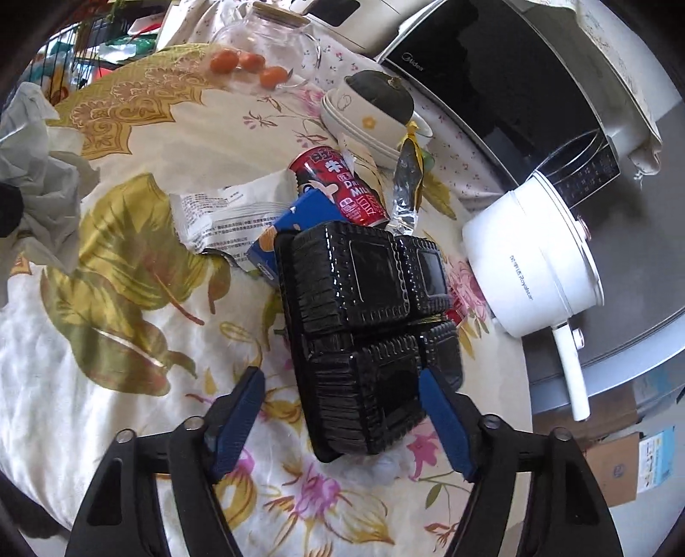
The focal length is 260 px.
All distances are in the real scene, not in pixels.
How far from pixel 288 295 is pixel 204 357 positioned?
61mm

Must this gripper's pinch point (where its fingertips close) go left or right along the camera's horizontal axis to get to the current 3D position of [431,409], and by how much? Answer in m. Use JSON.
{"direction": "right", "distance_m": 0.033}

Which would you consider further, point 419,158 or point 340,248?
point 419,158

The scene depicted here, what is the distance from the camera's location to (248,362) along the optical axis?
13.9 cm

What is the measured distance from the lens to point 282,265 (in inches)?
4.51

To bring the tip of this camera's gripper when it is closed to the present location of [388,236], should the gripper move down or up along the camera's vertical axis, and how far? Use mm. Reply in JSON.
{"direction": "up", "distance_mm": 68}

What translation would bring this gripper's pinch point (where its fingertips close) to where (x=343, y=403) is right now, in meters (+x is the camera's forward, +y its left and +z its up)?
(-0.029, 0.001, -0.004)

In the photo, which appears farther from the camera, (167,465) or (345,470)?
(345,470)

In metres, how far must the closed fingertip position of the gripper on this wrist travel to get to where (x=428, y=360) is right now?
0.043

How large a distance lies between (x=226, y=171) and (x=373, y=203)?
4.77 inches

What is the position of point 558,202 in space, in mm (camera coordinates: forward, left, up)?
(227, -263, 121)

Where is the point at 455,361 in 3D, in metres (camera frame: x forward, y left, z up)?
(0.151, -0.069, -0.037)

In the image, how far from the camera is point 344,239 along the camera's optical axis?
0.347 feet

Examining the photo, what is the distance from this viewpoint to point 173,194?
0.473ft

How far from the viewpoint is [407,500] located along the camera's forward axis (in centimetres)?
14.7

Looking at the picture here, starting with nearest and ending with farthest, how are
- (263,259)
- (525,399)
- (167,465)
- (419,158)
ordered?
(167,465), (263,259), (419,158), (525,399)

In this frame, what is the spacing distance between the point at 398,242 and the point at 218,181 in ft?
0.475

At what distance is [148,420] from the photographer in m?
0.093

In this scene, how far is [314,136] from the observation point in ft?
0.902

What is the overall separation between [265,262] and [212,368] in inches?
2.52

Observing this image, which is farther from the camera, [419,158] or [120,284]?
[419,158]

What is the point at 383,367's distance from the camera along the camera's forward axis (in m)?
0.105

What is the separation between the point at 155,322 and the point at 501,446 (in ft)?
0.526

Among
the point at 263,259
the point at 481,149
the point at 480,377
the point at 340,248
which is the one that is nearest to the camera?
the point at 340,248

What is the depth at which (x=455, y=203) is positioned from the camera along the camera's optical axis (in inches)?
17.76

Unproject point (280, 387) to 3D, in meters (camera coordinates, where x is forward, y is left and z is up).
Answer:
(0.143, 0.037, -0.050)

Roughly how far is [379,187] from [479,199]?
1.227 feet
